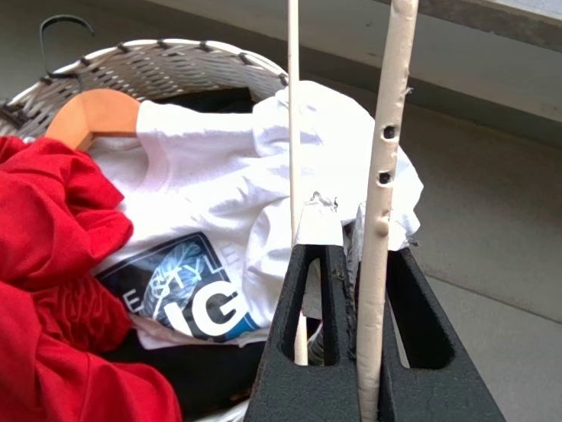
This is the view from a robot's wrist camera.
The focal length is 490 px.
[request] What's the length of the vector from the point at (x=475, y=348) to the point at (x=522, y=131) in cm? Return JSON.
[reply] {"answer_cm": 30.8}
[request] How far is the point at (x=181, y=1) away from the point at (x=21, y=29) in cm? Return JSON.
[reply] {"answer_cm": 35.4}
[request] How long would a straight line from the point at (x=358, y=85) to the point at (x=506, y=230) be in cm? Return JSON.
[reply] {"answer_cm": 29.5}
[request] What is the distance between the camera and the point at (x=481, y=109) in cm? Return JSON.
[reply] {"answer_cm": 67.4}
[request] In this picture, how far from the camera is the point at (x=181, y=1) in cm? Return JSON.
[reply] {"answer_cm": 71.8}
